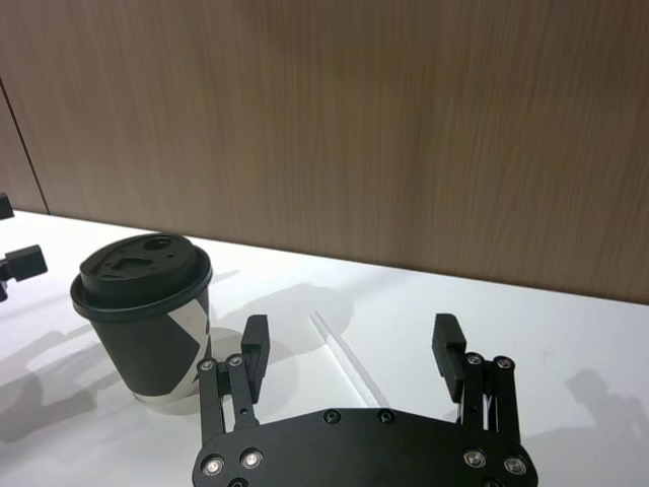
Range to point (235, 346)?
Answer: 0.339 m
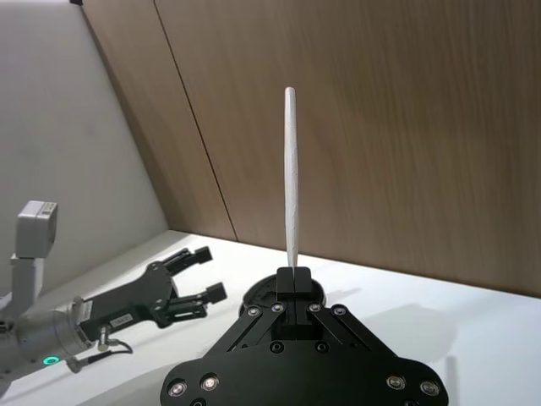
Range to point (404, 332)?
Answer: 0.357 m
